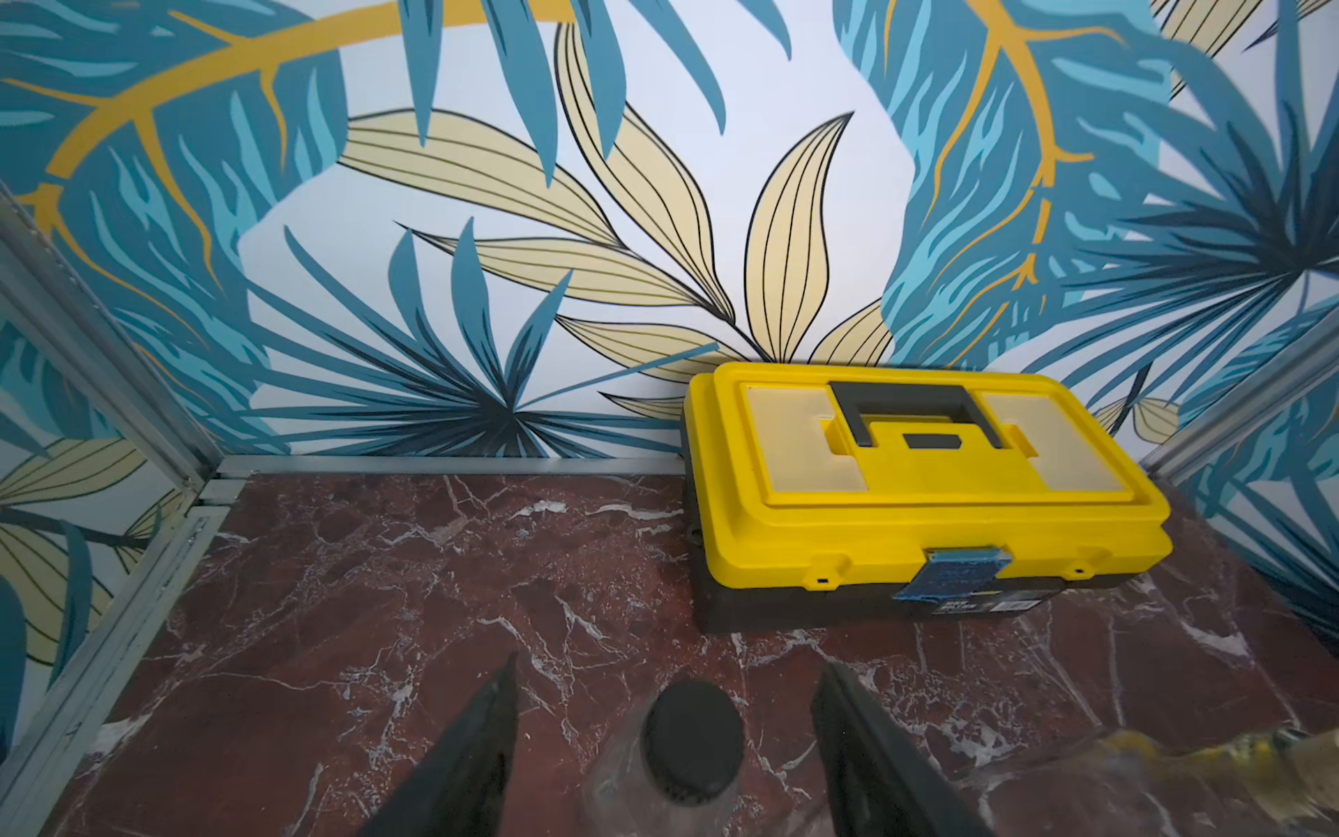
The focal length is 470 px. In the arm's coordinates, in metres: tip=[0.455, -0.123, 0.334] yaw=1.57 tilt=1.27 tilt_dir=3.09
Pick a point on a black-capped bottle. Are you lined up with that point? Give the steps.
Black-capped bottle: pixel (693, 740)
Going straight down, the gripper lands at: (634, 753)
Error right in the image ≈ 0.017 m
Error up in the image ≈ 0.003 m
Image right, in the arm's axes = (cos(yaw), sin(yaw)) = (cos(1.57), sin(1.57)) = (0.001, 1.000)
Image up, in the arm's axes = (-sin(yaw), cos(yaw)) = (-1.000, 0.001)
Move = error right × image right + error up × image up = 0.017 × (0.001, 1.000) + 0.003 × (-1.000, 0.001) = (-0.003, 0.017) m
Target = tip + move = (0.455, -0.123) + (-0.003, 0.017) = (0.452, -0.106) m
Distance to move = √((-0.003)² + 0.017²) = 0.017 m
Lined up (within 0.02 m)? 0.017 < 0.02, so yes
